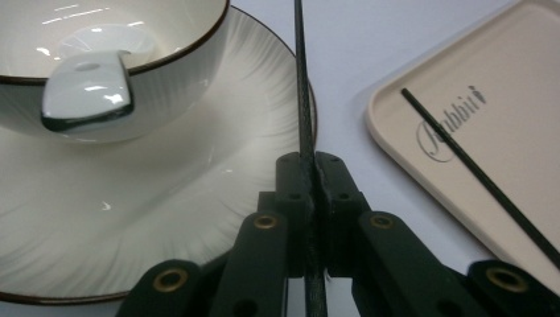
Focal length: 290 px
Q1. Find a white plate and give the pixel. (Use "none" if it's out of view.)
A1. (x=198, y=198)

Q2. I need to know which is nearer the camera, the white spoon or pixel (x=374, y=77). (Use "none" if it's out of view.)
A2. The white spoon.

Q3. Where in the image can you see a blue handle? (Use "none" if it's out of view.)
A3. none

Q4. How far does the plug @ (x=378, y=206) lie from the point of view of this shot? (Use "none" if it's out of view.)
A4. none

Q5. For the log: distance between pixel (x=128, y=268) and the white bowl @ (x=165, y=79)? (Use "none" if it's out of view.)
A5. Approximately 0.076 metres.

